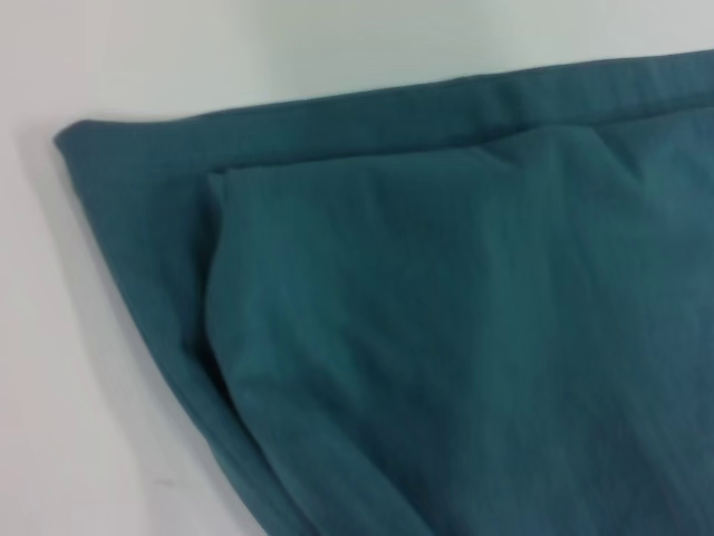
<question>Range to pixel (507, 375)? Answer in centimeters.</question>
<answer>about 23.1 cm</answer>
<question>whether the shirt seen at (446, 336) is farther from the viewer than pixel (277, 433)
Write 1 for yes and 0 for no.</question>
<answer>1</answer>
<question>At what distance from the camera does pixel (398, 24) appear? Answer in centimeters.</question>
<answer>about 28.3 cm</answer>
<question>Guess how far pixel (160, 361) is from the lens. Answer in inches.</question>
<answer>about 7.9 in</answer>
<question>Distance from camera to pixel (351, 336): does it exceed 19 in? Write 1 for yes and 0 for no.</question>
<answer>0</answer>
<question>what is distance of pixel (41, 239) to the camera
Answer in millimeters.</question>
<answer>about 203 mm</answer>
